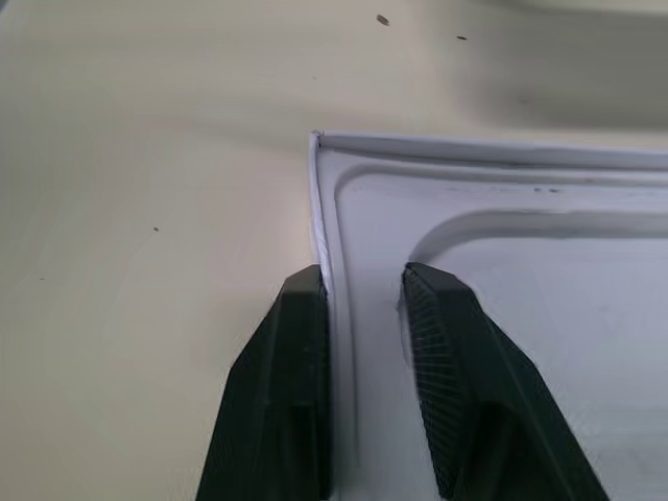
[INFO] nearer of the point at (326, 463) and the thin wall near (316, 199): The point at (326, 463)
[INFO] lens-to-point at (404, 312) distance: 9.4 cm
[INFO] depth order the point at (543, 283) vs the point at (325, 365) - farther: The point at (543, 283)
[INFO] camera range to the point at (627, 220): 11.6 cm
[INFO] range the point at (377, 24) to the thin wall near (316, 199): 10.7 cm
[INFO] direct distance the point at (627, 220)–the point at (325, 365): 10.2 cm
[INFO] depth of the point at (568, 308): 10.5 cm
